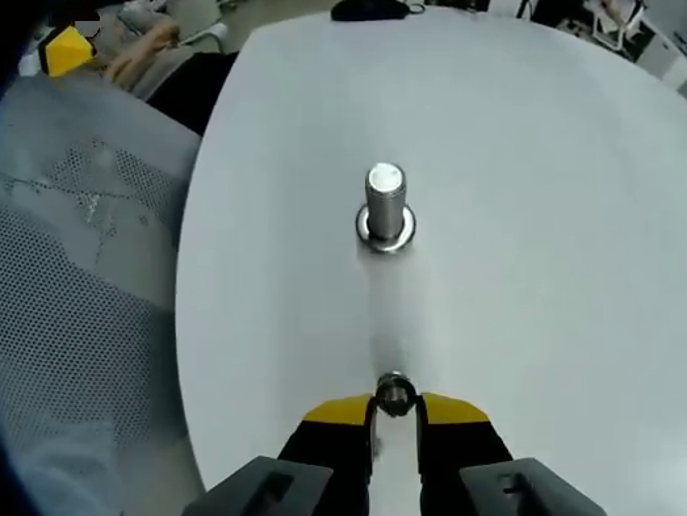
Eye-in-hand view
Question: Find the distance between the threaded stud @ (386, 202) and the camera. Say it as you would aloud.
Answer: Five inches.

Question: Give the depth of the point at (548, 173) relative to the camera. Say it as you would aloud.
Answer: Seven inches.

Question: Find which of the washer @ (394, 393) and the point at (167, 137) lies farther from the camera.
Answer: The point at (167, 137).

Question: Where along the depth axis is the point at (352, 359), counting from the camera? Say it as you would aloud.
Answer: Six inches.

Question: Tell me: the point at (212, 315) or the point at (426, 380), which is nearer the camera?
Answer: The point at (426, 380).

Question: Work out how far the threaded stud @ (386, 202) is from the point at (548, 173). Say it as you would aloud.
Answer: Seven inches.

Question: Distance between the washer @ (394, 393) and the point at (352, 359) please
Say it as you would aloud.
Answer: Two inches.

